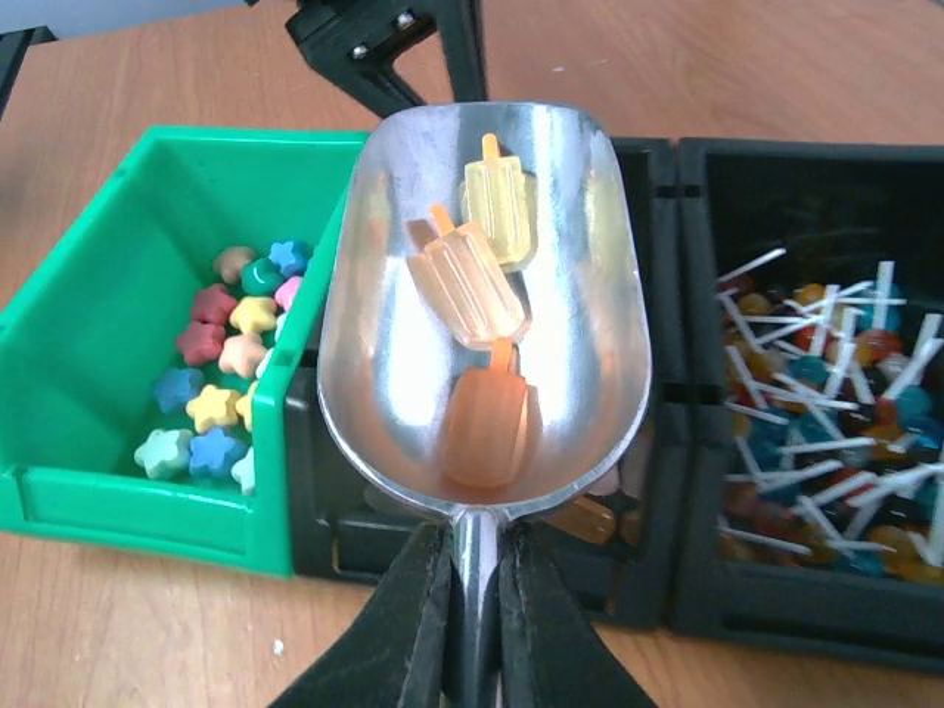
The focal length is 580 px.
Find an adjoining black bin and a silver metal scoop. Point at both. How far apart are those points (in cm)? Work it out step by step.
Adjoining black bin: pixel (863, 205), depth ≈ 23.4 cm
Silver metal scoop: pixel (391, 365), depth ≈ 11.9 cm
Difference across the image ≈ 18.7 cm
Depth difference = 23.4 - 11.9 = 11.5 cm
Straight-line distance = sqrt(difference across the image^2 + depth difference^2) = sqrt(18.7^2 + 11.5^2) = 22.0 cm
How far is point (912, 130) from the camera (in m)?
0.35
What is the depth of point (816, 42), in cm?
41.5
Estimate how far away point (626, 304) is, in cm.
11.6
